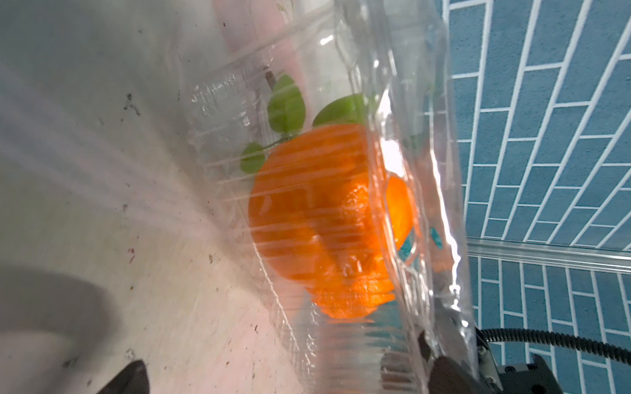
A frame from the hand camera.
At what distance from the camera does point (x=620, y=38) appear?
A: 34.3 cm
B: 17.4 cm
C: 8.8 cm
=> A: 34.3 cm
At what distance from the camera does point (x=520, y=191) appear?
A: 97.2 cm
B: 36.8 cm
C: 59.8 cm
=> C: 59.8 cm
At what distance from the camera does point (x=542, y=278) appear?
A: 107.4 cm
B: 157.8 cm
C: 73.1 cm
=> C: 73.1 cm
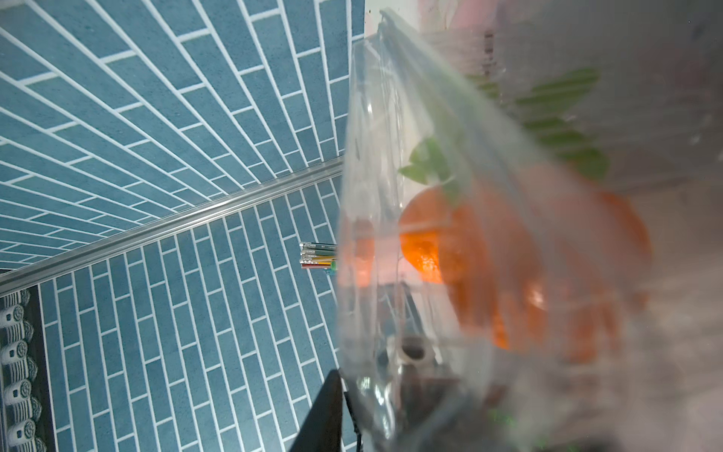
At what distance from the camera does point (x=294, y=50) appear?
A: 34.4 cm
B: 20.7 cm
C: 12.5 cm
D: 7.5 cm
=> A: 34.4 cm
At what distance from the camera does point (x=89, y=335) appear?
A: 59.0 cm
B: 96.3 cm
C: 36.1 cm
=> A: 59.0 cm
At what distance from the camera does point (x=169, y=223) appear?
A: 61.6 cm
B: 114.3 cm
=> A: 61.6 cm
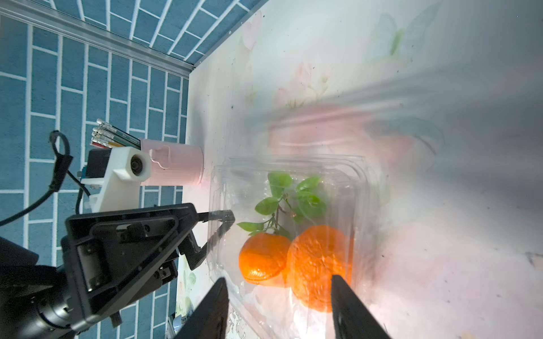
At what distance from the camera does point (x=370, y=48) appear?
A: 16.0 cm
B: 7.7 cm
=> A: 16.0 cm
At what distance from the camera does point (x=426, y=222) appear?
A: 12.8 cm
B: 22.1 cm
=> A: 12.8 cm
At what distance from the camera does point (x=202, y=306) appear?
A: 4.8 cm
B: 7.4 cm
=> B: 7.4 cm
